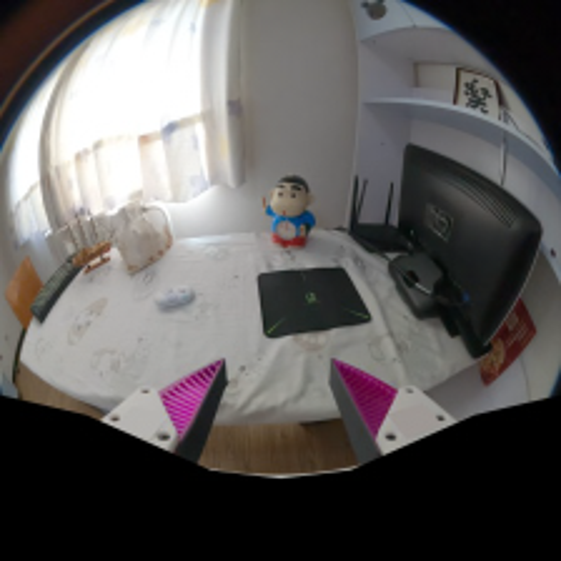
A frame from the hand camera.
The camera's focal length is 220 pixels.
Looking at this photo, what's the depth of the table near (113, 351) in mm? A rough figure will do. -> 372
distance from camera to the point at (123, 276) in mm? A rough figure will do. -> 570
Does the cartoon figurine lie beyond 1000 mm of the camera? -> No
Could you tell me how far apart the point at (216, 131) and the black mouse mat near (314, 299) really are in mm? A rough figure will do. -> 724
